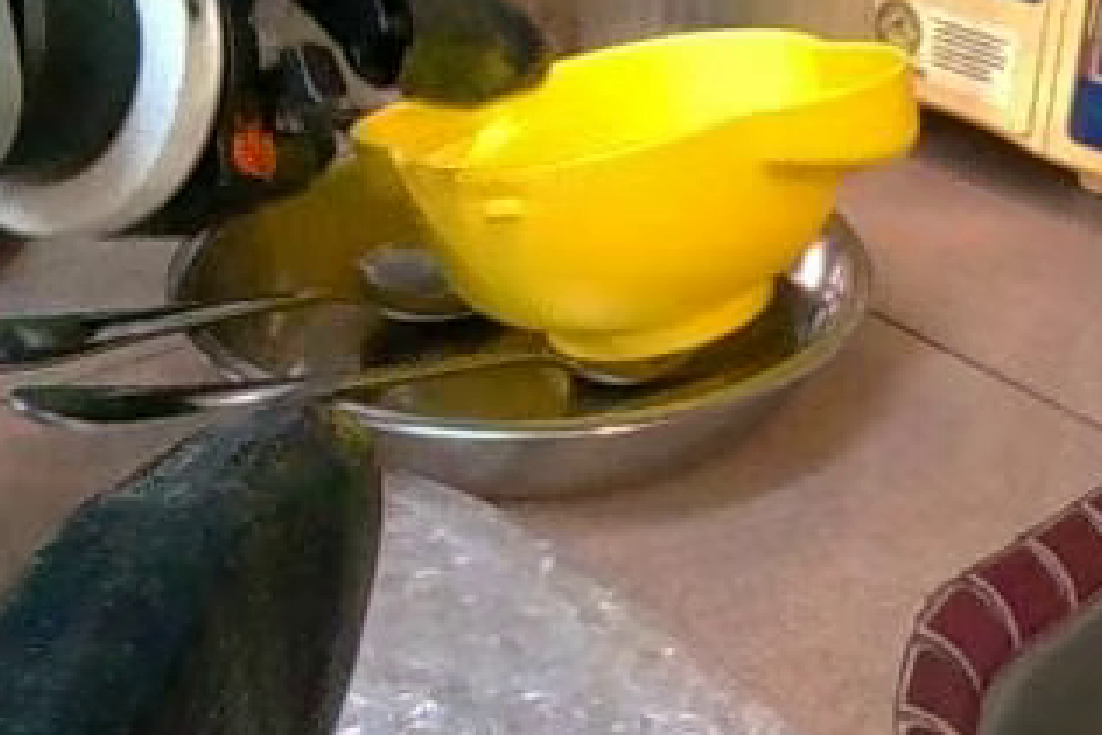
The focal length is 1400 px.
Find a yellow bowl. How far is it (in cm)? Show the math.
Pixel: (620, 208)
Opposite edges: (440, 254), (913, 127)
Apparent size = sqrt((913 - 440)**2 + (254 - 127)**2) = 490 px
True size ~ 10.7 cm
Depth = focal length * true size / apparent size = 1400 * 10.7 / 490 = 30.6 cm
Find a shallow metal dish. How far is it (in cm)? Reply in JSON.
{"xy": [533, 428], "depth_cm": 27.0}
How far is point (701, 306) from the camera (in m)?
0.31
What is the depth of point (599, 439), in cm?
27.2
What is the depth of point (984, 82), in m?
0.42
